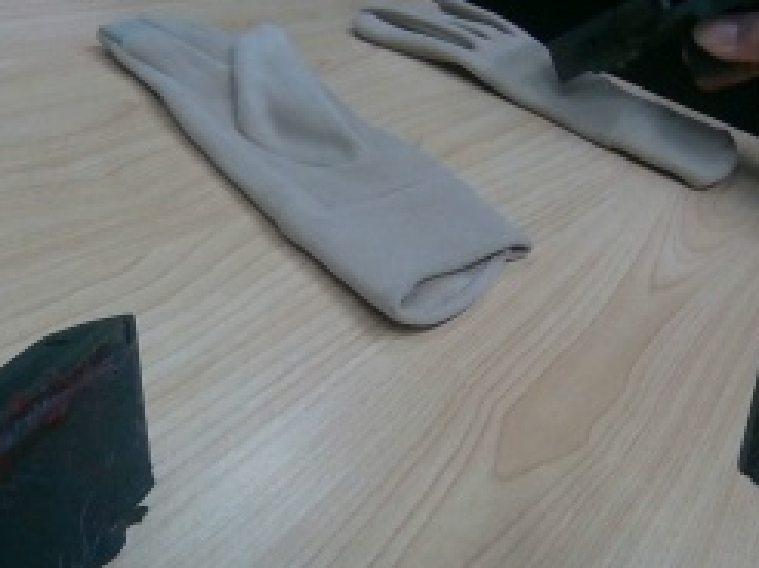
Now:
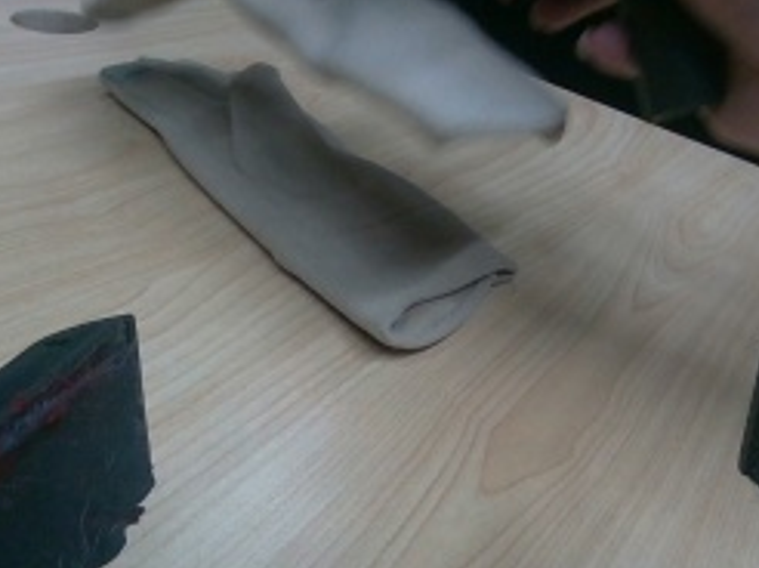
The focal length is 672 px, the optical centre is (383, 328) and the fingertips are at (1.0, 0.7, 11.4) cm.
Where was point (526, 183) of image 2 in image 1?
[540, 156]
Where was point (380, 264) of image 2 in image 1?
[390, 237]
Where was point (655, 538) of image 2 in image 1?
[675, 530]
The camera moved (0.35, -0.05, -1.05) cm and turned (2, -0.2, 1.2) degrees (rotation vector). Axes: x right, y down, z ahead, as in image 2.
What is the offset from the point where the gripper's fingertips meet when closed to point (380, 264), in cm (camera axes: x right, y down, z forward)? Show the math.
In image 1: (390, 237)
Lens distortion: small, but the shift is too small to rely on once the turn is undone
Depth ≈ 26.2 cm
Right of the camera = (x − centre x) × depth ÷ focal length = (380 − 383) × 26.2 ÷ 672 = -0.1 cm
Down from the camera = (y − centre y) × depth ÷ focal length = (264 − 328) × 26.2 ÷ 672 = -2.5 cm
From the fingertips = (right, down, depth) − fingertips = (-0.1, -2.5, 26.2) − (1.0, 0.7, 11.4) = (-1.1, -3.2, 14.8) cm
If I closed now, would that point be between the fingertips? no
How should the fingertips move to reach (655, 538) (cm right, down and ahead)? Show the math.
In image 1: (675, 530)
Lens distortion: small
Without the rotation = (675, 530) rotated by (-2, 0.2, -1.2) degrees = (686, 550)
Parallax in x = 686 − 655 = 31 px
Pixels from centre = 686 − 383 = 303 px
Depth = (focal length × move right − pixels from centre × move ahead) ÷ parallax = (672 × 0.35 − 303 × (-1.05)) ÷ 31 = (235.2 − (-318.15)) ÷ 31 = 553.35 ÷ 31 = 17.9 cm
Right of the camera = (x − centre x) × depth ÷ focal length = (655 − 383) × 17.9 ÷ 672 = 7.2 cm
Down from the camera = (y − centre y) × depth ÷ focal length = (538 − 328) × 17.9 ÷ 672 = 5.6 cm
From the fingertips = (right, down, depth) − fingertips = (7.2, 5.6, 17.9) − (1.0, 0.7, 11.4) = (6.2, 4.9, 6.5) cm
If I closed now, would that point be between the fingertips? no
